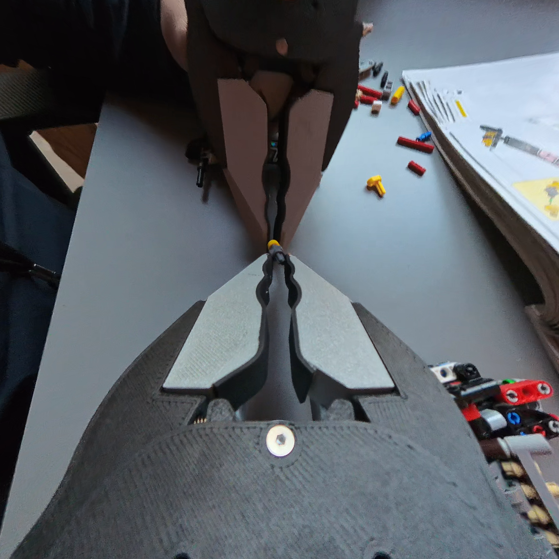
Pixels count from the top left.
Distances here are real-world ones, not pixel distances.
distance between point (59, 222) and point (226, 40)	0.232m
depth of point (530, 23)	0.269m
depth reading for point (59, 222)	0.229m
point-to-point distance point (528, 240)–point (530, 23)	0.322m
closest between point (399, 452) and point (498, 391)	point (399, 452)
depth order point (78, 405) vs point (226, 40) - farther	point (78, 405)
point (528, 240) depth from viewpoint	0.148m
